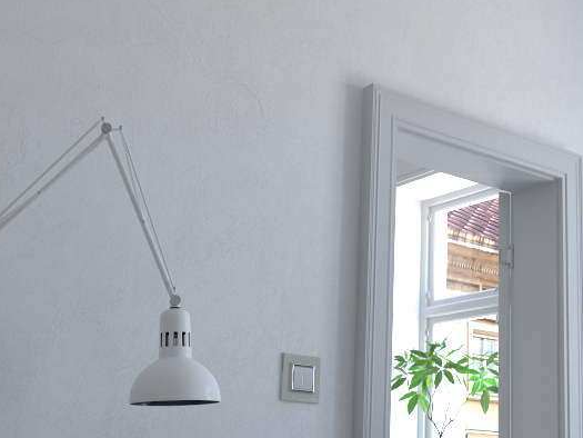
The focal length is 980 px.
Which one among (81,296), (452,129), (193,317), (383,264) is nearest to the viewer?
(81,296)

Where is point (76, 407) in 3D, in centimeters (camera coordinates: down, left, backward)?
(44, 50, -232)

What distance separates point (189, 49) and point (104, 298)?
2.36 ft

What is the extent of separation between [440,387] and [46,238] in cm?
349

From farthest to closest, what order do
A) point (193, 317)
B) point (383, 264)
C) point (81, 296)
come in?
point (383, 264) → point (193, 317) → point (81, 296)

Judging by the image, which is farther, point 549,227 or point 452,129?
point 549,227

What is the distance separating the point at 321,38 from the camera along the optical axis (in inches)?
117

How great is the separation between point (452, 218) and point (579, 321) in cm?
234

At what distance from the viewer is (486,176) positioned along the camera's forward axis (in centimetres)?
340

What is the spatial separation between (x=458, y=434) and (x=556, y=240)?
85.8 inches

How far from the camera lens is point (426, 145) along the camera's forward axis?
10.3 ft

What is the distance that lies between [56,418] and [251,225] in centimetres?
74

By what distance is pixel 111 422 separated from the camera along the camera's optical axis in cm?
236

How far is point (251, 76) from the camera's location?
9.15 ft

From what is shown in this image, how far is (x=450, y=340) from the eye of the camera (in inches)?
214

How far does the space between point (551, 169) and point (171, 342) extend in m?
1.71

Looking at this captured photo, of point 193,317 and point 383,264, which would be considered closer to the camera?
point 193,317

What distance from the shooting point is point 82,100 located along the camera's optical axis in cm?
249

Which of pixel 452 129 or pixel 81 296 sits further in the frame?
pixel 452 129

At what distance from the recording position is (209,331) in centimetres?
256

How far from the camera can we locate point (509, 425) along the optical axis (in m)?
3.38

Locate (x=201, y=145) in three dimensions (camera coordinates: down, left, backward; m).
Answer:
(-0.19, 0.24, -2.66)

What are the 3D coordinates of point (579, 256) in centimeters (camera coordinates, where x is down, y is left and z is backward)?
(13, -100, -337)
